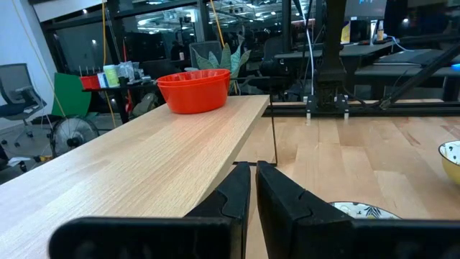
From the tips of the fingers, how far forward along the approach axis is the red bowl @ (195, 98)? 25.4 cm
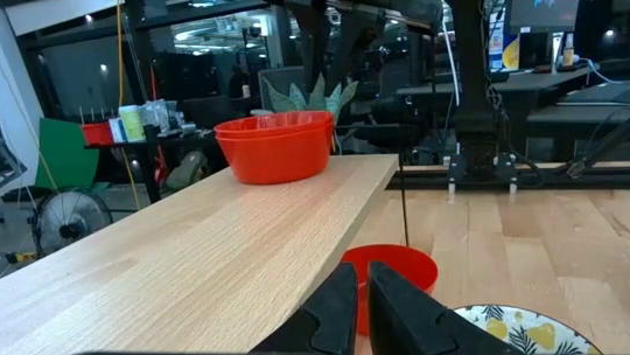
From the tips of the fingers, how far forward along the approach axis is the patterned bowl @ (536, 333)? 14.2 cm
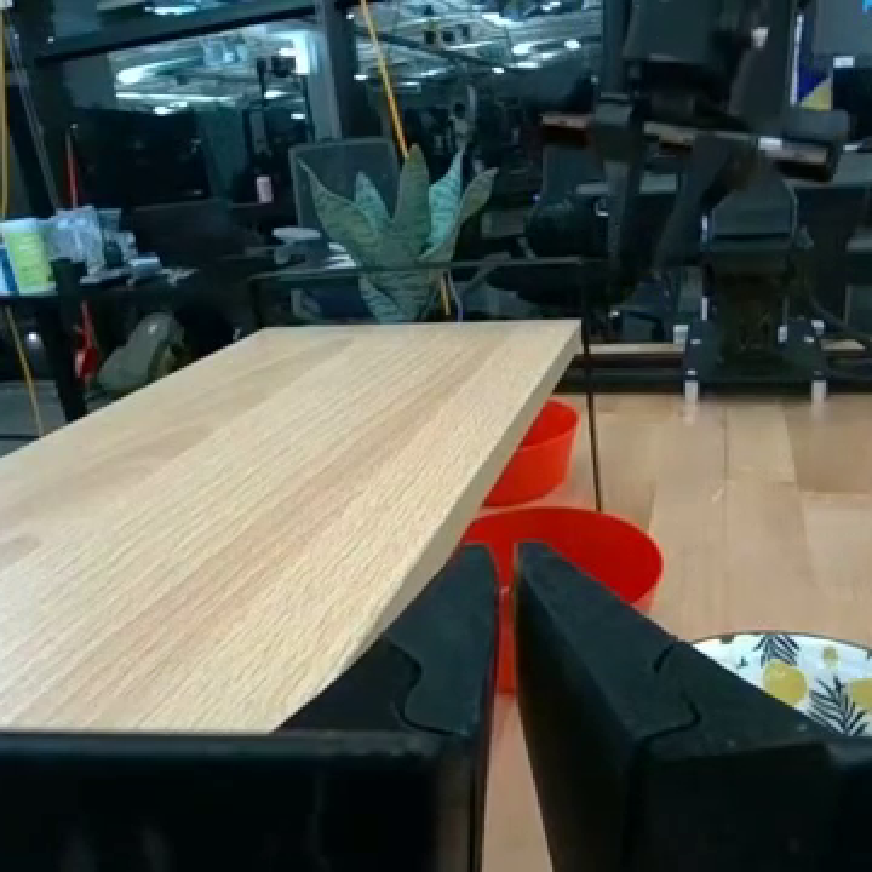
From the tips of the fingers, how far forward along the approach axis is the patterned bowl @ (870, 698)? 14.1 cm
